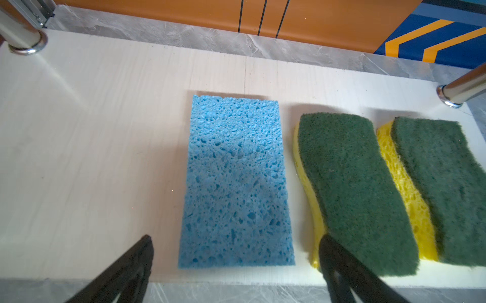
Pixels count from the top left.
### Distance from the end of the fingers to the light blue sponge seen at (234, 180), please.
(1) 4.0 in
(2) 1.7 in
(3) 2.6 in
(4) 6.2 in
2

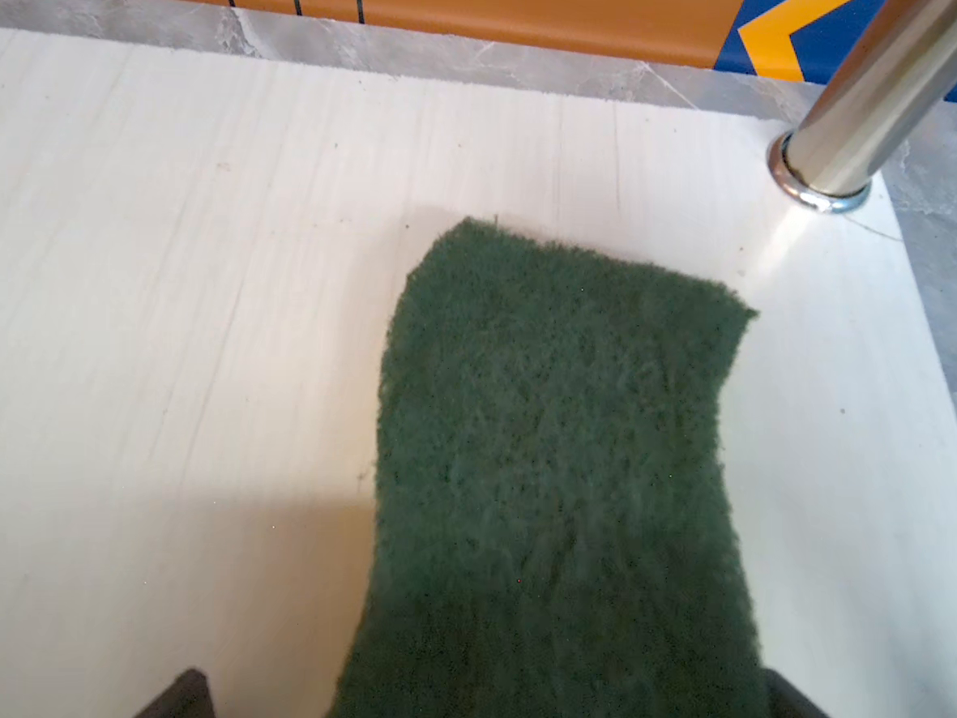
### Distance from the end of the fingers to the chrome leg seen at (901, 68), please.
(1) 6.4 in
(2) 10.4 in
1

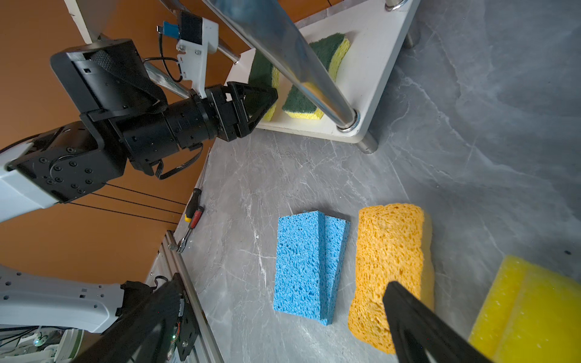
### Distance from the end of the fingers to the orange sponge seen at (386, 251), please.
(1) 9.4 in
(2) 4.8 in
2

